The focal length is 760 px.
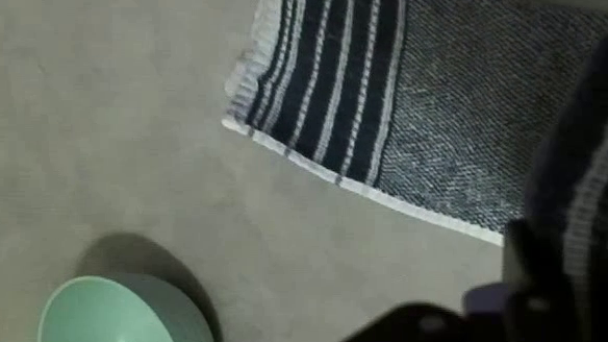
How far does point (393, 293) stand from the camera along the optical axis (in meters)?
0.534

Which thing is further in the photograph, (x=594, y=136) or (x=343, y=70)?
(x=343, y=70)

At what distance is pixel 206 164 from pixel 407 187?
17.5 cm

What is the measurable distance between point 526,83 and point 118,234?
1.253 feet

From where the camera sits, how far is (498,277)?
1.600ft

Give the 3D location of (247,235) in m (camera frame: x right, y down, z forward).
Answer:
(-0.042, 0.049, 0.596)

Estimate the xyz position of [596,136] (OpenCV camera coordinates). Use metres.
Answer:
(0.056, -0.007, 0.141)

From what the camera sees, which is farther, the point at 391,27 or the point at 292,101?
the point at 292,101

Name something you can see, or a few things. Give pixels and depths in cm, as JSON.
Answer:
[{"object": "towel", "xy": [477, 89], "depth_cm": 46.0}]

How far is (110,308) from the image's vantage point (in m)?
0.663

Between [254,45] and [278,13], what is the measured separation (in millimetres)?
30

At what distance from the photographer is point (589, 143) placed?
0.142 m

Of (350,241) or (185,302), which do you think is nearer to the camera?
(350,241)

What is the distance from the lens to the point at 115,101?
64.6 cm

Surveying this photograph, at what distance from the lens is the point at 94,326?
0.667 metres

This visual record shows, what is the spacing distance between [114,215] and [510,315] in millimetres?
582

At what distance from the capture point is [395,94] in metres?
0.497

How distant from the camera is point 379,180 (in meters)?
0.512
